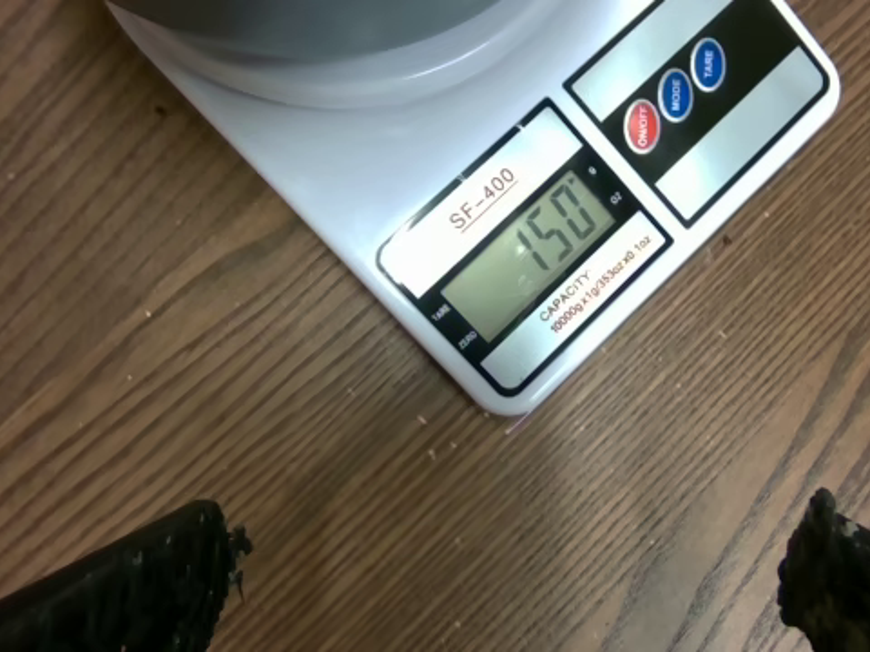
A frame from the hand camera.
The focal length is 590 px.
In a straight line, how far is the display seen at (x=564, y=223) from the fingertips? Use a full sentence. The straight-line distance between the gripper tips and the display is 0.097 metres.
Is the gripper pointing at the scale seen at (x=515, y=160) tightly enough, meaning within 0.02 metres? No.
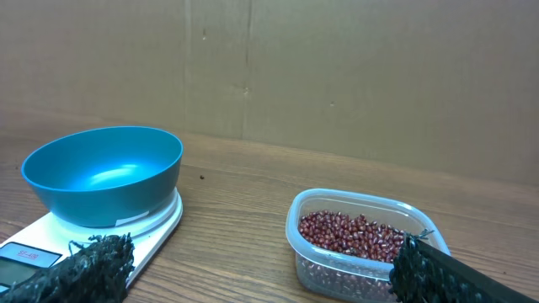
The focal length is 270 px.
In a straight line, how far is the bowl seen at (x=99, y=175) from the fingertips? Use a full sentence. The straight-line distance between the gripper tips and the bowl seen at (x=99, y=175) is 0.363 metres.
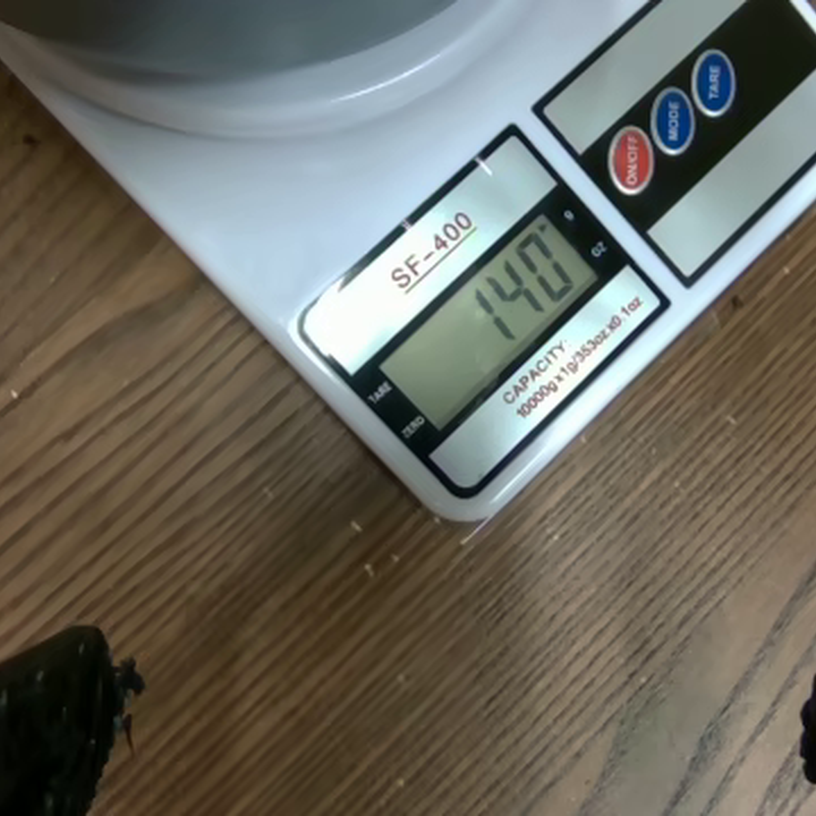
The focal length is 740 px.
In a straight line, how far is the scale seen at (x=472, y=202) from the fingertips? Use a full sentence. The straight-line distance between the gripper tips and the scale is 0.107 metres.
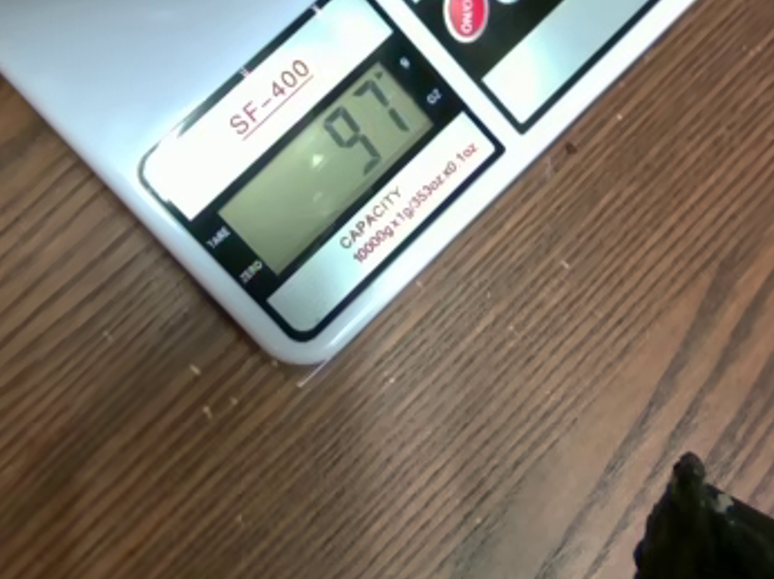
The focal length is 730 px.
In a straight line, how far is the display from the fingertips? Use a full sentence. The straight-line distance between the gripper tips and the display is 0.097 metres.
